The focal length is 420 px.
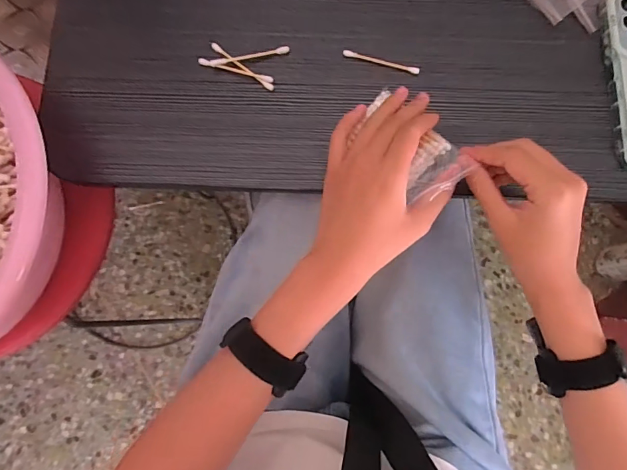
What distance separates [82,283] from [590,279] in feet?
2.914

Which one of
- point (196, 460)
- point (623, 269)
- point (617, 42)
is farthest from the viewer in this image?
point (623, 269)

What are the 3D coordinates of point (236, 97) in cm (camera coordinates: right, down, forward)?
(-6.8, -12.3, 38.2)

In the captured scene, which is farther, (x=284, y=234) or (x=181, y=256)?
(x=181, y=256)

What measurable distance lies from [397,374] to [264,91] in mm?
283

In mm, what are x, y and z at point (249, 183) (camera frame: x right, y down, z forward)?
(-57, -46, 379)

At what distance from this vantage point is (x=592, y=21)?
364mm

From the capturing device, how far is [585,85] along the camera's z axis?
361mm

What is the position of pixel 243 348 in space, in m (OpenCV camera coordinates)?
(-0.048, 0.080, 0.295)

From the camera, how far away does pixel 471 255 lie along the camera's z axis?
0.397 meters

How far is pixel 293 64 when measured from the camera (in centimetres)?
38.0

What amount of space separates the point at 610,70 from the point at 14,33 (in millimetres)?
779

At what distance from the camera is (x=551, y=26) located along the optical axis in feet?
1.215

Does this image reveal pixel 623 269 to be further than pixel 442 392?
Yes

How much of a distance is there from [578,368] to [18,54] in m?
0.844

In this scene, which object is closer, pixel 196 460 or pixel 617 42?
pixel 196 460

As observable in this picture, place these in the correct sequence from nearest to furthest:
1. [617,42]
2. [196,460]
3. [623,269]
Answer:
[196,460] → [617,42] → [623,269]

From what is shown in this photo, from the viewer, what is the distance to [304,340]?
299 millimetres

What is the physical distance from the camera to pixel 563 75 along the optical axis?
36.7 centimetres

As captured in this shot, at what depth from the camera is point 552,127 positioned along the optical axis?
0.365m

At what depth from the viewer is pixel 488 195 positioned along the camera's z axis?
0.302m

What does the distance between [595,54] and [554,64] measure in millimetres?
35

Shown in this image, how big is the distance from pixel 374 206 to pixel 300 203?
4.23 inches
